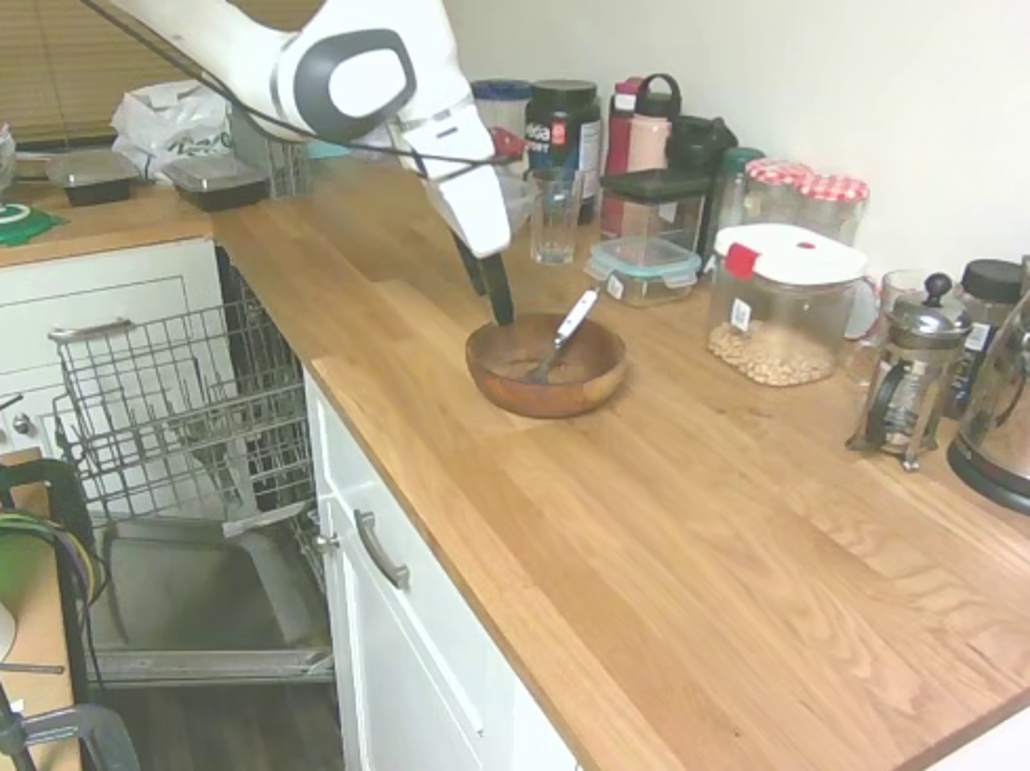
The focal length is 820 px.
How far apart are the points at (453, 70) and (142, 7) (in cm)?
26.4
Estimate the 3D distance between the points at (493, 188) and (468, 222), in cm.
3.7
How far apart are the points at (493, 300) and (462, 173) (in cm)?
14.5
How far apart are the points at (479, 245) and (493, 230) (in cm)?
1.9
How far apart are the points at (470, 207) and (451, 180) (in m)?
0.029
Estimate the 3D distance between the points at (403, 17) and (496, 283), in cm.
25.6
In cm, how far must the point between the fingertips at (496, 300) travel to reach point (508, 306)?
5.0
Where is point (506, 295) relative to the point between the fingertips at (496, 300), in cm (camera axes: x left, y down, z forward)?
-0.9, 0.1, -5.6
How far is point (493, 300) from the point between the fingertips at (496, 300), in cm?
5.8
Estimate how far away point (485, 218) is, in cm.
73.5
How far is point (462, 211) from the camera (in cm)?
72.9
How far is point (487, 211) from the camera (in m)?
0.733
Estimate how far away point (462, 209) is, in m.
0.728
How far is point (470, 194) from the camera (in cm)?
72.6
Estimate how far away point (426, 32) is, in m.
0.708
